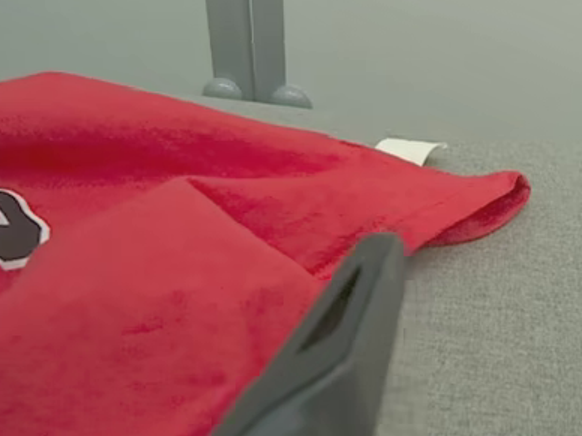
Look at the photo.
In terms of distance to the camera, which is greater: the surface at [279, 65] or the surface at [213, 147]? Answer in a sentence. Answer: The surface at [279, 65] is the farther one.
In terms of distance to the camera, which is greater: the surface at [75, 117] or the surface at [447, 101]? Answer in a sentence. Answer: The surface at [447, 101] is the farther one.
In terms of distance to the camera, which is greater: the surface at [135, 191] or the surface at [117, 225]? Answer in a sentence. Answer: The surface at [135, 191] is the farther one.
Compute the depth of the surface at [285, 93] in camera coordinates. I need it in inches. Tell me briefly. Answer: Somewhere near 30.2in.
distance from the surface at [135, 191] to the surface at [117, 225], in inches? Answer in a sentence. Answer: I'd say 2.7in.
